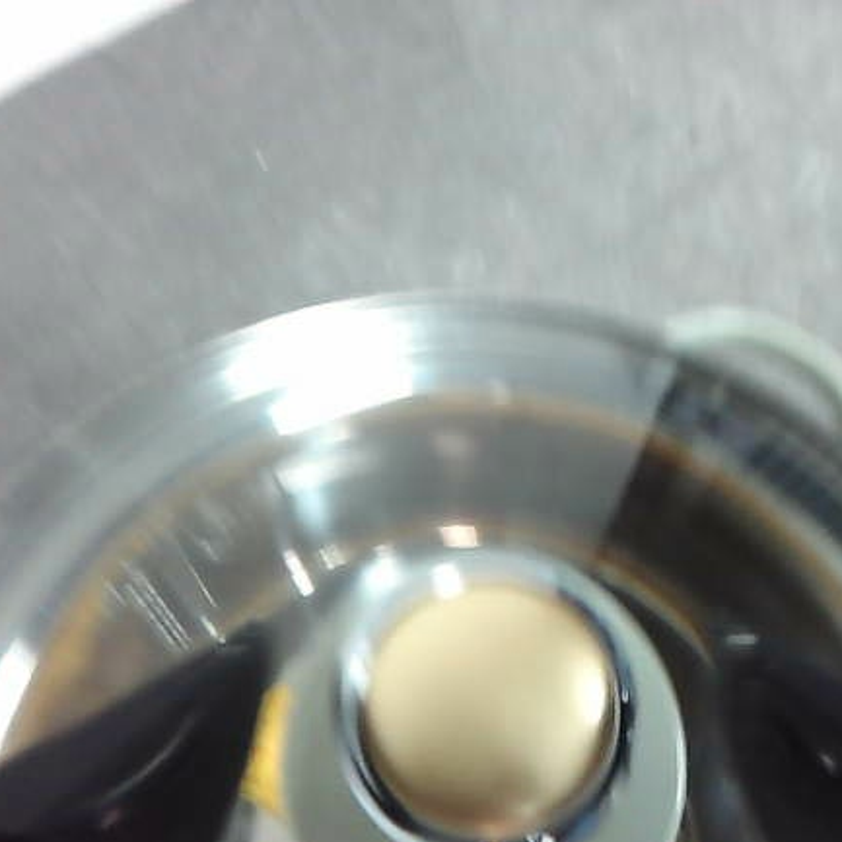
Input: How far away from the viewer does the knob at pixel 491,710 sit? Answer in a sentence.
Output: The knob at pixel 491,710 has a depth from the camera of 131 millimetres.
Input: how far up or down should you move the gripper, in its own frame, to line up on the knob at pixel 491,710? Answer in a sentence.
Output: Viewed through the wrist-mounted camera, the knob at pixel 491,710 is displaced vertically from the gripper's boresight by 8 millimetres down.
